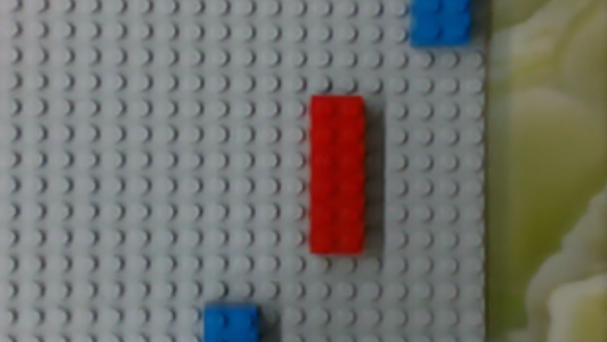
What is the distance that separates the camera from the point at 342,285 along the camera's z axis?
0.902ft

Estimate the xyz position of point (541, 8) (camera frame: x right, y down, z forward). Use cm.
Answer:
(7.4, -5.1, 28.3)

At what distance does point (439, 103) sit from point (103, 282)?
0.385 ft

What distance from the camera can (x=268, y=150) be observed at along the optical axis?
273mm

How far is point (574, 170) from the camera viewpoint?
28.5 centimetres

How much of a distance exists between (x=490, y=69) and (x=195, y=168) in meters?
0.097

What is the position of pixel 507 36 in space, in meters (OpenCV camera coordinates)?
(0.064, -0.042, 0.282)

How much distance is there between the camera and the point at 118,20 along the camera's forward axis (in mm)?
268

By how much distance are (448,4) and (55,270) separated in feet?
0.468

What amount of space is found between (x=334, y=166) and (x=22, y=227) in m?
0.096

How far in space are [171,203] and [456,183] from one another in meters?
0.088

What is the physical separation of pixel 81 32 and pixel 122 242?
2.58 inches

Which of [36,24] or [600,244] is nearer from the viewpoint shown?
[36,24]

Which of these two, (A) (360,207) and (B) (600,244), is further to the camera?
(B) (600,244)

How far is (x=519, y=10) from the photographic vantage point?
0.282 meters

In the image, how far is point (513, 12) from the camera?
0.282m

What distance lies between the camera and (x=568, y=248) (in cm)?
28.5

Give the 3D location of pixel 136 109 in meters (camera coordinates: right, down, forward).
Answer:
(-0.051, -0.019, 0.268)

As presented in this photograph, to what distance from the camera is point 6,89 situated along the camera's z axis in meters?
0.264

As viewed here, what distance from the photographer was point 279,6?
273 millimetres
